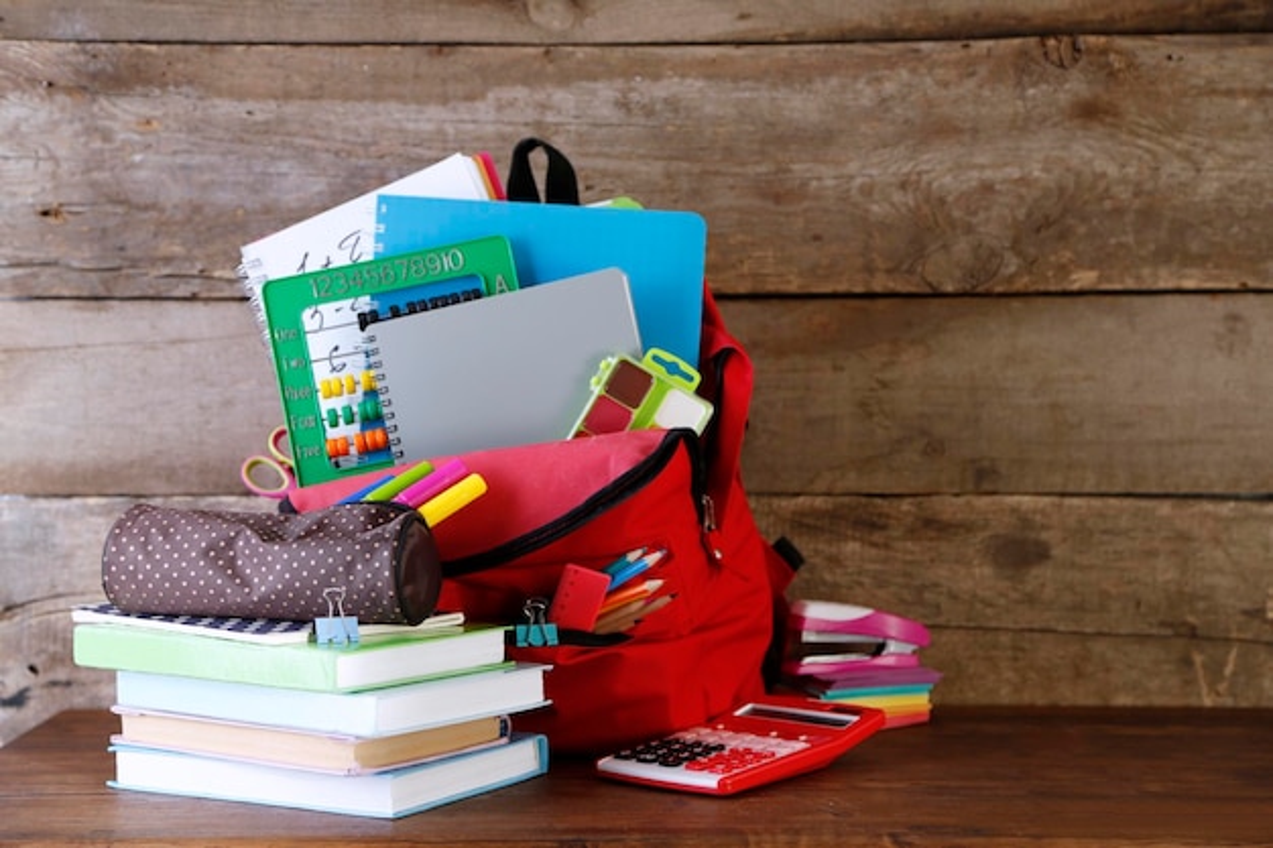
Q1. Compare the depth of the green book @ (289, 657) and the spiral notebook @ (576, 253); which is closer to the camera?
A1. green book

Q2. What is the depth value of the brown book @ (304, 741) (centimetres)? Leave out the unit.
A2. 132

Q3. how long is the green book @ (289, 657) actually, not in the image
(Unit: centimetres) Leave out the unit.
A3. 24

Q4. Which thing is bigger actually, the brown book @ (304, 741) or the cylindrical pencil case?
A4. brown book

